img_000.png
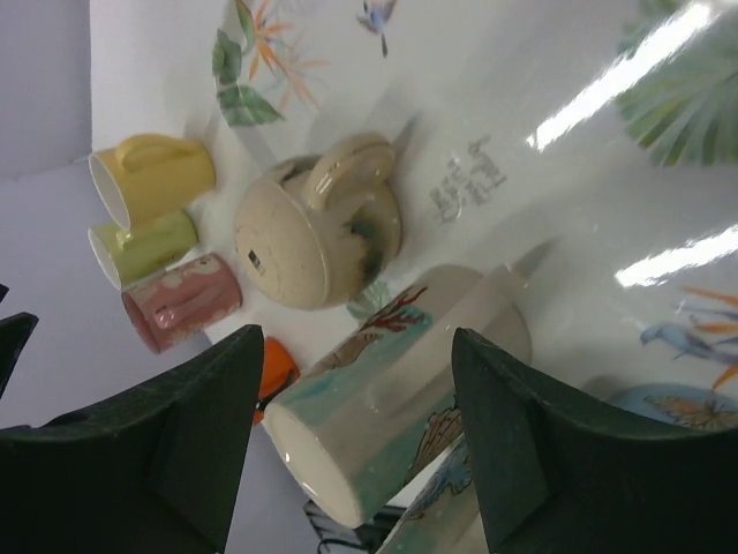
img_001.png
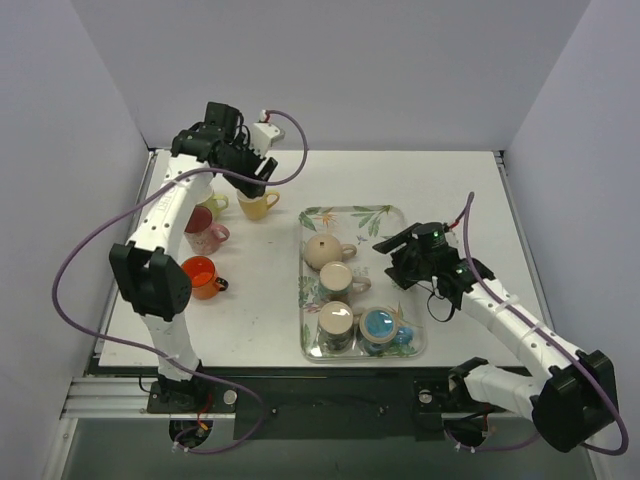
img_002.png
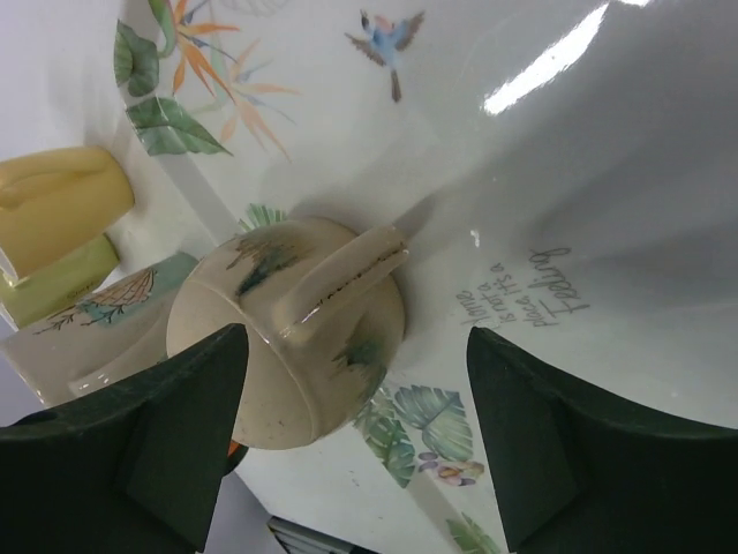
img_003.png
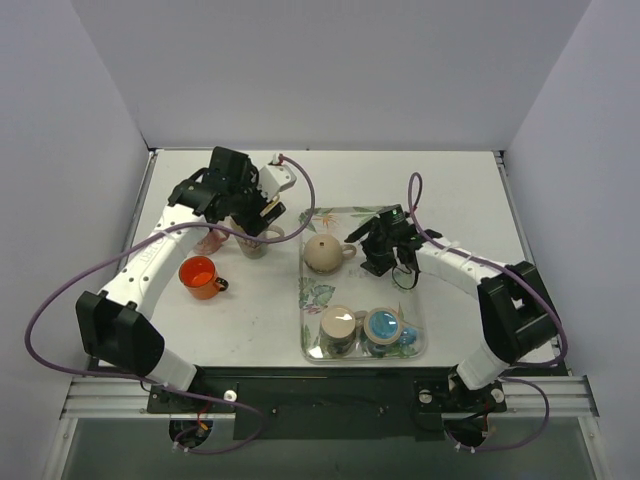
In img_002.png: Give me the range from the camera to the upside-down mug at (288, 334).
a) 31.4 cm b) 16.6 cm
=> b) 16.6 cm
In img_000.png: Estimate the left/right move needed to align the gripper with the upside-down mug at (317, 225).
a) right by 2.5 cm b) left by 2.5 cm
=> b) left by 2.5 cm
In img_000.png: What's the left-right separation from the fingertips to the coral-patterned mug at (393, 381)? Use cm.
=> Right by 1.6 cm.
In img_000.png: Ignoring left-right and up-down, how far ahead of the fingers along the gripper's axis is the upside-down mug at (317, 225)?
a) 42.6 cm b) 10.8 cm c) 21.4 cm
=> b) 10.8 cm
